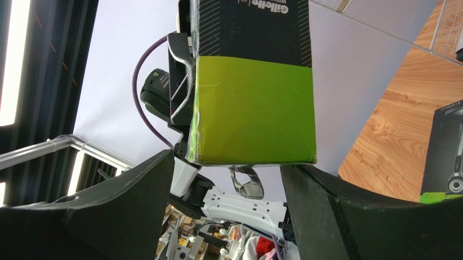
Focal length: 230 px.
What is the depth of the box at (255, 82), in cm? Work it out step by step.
Physical size ≈ 5.2 cm
Endpoints: (195, 82), (312, 82)
Size in pixels = 312 - 195 = 117 px
Distance from the camera = focal length · physical size / size in pixels = 230 · 5.2 / 117 = 10.2 cm
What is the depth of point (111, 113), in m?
0.86
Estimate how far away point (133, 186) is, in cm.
9.0
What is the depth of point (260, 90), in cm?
9.9
